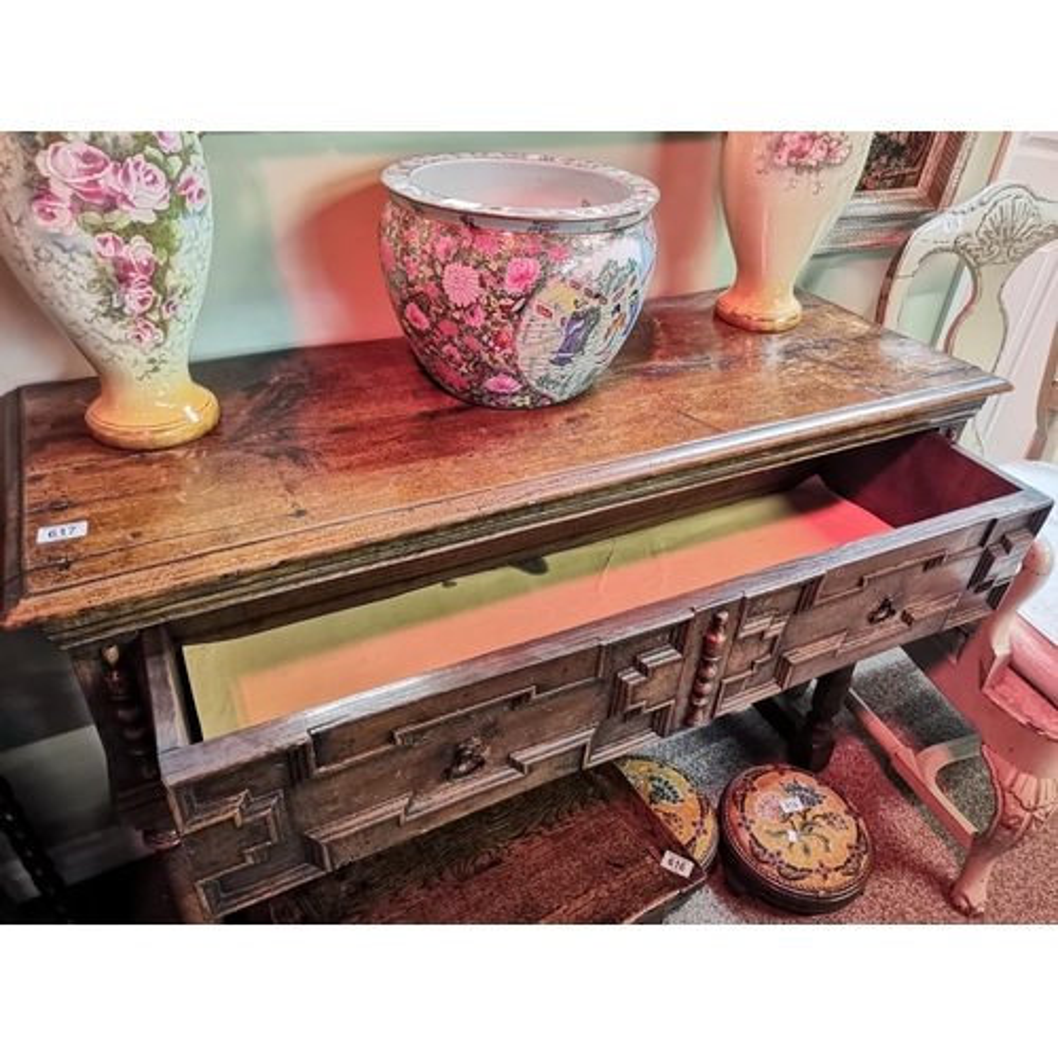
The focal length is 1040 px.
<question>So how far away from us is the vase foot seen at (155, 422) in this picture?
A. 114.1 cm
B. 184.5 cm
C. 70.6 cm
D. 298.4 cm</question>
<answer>A.</answer>
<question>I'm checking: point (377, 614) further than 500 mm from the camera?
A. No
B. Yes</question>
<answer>B.</answer>
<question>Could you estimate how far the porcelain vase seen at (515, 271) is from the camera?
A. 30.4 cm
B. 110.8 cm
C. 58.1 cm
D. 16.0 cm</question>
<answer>B.</answer>
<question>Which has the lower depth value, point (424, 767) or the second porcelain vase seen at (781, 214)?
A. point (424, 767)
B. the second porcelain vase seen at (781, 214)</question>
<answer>A.</answer>
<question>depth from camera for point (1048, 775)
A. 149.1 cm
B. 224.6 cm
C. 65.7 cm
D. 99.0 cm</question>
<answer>A.</answer>
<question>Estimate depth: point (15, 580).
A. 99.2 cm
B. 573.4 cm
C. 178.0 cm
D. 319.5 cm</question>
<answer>A.</answer>
